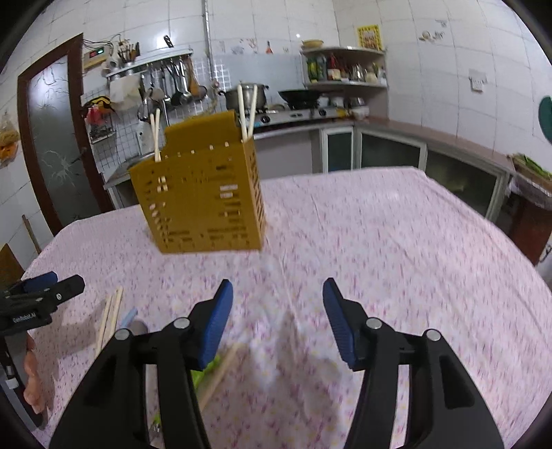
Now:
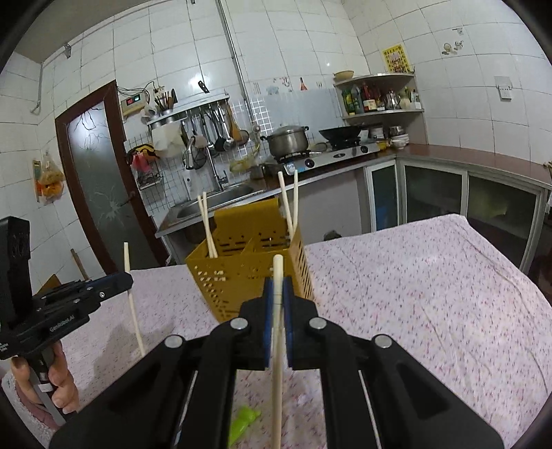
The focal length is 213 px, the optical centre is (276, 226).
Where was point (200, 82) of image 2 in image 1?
[166, 36]
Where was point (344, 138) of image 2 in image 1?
[303, 101]
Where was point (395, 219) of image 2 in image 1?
hidden
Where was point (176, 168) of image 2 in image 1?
[129, 122]
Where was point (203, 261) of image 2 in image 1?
[147, 168]
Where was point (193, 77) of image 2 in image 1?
[160, 32]
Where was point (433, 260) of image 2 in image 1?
[394, 196]
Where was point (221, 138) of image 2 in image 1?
[178, 92]
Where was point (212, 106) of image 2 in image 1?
[174, 60]
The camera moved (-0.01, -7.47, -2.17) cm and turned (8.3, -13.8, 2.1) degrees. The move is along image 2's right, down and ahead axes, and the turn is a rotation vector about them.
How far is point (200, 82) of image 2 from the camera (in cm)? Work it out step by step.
Same point in image 1: (166, 36)
Lens distortion: too large to triangulate
Depth by eye ≈ 117.3 cm
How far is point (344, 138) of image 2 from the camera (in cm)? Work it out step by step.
Same point in image 1: (303, 101)
Lens distortion: too large to triangulate
Depth by eye ≈ 127.2 cm
